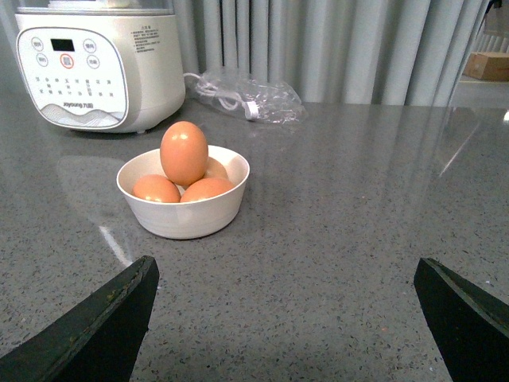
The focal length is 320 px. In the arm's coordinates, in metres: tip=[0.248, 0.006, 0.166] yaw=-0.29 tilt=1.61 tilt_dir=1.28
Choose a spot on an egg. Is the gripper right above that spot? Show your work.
Egg: pixel (184, 152)
Going straight down, the gripper lands: below the image
Gap right in the image ≈ -0.069 m
Gap up in the image ≈ 0.179 m
Image right, in the arm's axes = (cos(yaw), sin(yaw)) = (cos(-0.29), sin(-0.29)) = (0.958, -0.286)
Image up, in the arm's axes = (-sin(yaw), cos(yaw)) = (0.286, 0.958)
Move = gap right * image right + gap up * image up = -0.069 * (0.958, -0.286) + 0.179 * (0.286, 0.958) = (-0.015, 0.191) m
New position = tip + move = (0.248, 0.006) + (-0.015, 0.191) = (0.233, 0.197) m
Length of the move = sqrt((-0.015)^2 + 0.191^2) = 0.192 m
Lined up (within 0.02 m)? 0.192 >= 0.02, so no
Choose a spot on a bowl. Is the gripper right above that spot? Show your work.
Bowl: pixel (187, 219)
Going straight down, the gripper lands: below the image
Gap right in the image ≈ -0.064 m
Gap up in the image ≈ 0.137 m
Image right, in the arm's axes = (cos(yaw), sin(yaw)) = (cos(-0.29), sin(-0.29)) = (0.958, -0.286)
Image up, in the arm's axes = (-sin(yaw), cos(yaw)) = (0.286, 0.958)
Move = gap right * image right + gap up * image up = -0.064 * (0.958, -0.286) + 0.137 * (0.286, 0.958) = (-0.022, 0.150) m
New position = tip + move = (0.248, 0.006) + (-0.022, 0.150) = (0.226, 0.156) m
Length of the move = sqrt((-0.022)^2 + 0.150^2) = 0.152 m
Lined up (within 0.02 m)? 0.152 >= 0.02, so no
